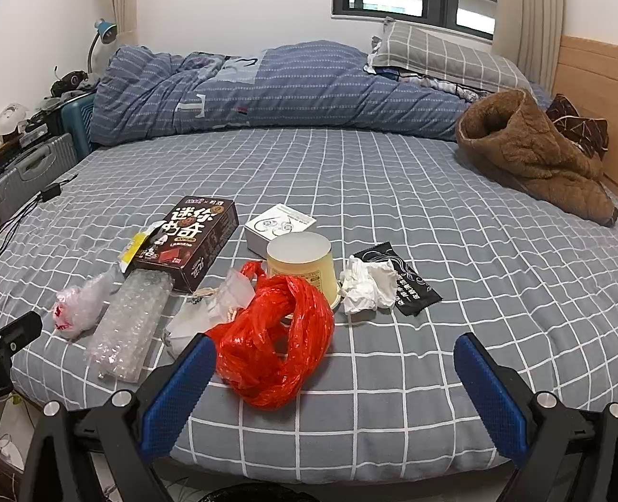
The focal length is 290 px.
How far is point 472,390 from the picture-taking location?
85 mm

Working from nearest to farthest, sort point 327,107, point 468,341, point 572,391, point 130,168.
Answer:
point 468,341, point 572,391, point 130,168, point 327,107

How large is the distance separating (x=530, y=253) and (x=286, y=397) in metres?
0.42

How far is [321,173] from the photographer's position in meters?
0.63

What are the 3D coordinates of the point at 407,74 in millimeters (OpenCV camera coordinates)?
(332, -628, 864)

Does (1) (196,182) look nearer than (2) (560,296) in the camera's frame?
No

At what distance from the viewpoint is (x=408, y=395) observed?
0.23 metres

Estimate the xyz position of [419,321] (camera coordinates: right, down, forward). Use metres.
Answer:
(0.118, 0.076, 0.295)

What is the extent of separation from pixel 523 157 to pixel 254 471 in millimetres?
751

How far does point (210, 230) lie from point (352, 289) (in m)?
0.20

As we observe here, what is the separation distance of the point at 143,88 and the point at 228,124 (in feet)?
1.29

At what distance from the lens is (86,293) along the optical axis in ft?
0.89

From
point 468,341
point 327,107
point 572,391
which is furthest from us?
point 327,107

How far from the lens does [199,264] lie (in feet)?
1.16

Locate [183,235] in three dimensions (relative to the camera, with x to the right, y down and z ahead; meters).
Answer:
(-0.166, -0.021, 0.361)

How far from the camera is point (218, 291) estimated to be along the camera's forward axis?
269 mm

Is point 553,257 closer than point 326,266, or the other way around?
point 326,266

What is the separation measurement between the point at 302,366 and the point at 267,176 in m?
0.49

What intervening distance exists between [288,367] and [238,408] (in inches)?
2.96

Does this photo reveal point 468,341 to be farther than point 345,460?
No

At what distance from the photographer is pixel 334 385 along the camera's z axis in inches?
9.39

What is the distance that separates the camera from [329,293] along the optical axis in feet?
1.00

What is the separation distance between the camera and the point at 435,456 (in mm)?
201
